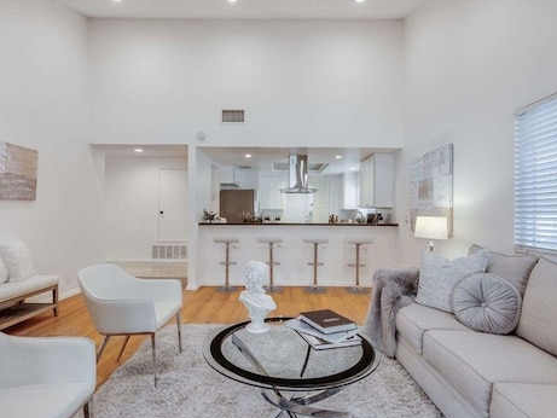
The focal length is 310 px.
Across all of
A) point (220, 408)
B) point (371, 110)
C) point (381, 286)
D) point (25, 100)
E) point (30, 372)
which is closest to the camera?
point (30, 372)

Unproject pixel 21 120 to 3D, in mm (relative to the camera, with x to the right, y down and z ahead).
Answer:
(-3110, -1068, 3835)

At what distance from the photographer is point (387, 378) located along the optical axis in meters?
2.24

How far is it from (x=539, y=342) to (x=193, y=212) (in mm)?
4390

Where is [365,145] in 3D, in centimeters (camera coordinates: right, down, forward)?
(139, -101, 504)

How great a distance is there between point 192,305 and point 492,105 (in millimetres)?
4068

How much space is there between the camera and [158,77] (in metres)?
5.05

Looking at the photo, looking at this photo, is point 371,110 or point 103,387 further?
point 371,110

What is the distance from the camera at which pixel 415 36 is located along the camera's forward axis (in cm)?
466

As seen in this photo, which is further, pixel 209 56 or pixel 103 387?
pixel 209 56

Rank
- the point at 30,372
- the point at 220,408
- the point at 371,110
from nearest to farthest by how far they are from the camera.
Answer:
the point at 30,372 → the point at 220,408 → the point at 371,110

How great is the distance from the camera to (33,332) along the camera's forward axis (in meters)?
3.19

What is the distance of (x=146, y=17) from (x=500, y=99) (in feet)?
16.6

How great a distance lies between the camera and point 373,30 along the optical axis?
5072 mm

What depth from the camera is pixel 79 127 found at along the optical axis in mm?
4761

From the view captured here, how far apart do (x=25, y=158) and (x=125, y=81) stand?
1.95 m

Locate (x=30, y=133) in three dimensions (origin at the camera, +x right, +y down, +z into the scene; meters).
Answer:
(-3.10, -0.94, 3.96)

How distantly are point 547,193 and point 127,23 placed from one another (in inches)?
232

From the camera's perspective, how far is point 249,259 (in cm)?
522

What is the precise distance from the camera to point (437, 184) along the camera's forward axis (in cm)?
383

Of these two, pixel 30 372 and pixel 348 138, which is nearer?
pixel 30 372

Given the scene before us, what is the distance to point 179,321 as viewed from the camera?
105 inches

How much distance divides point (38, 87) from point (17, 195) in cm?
143
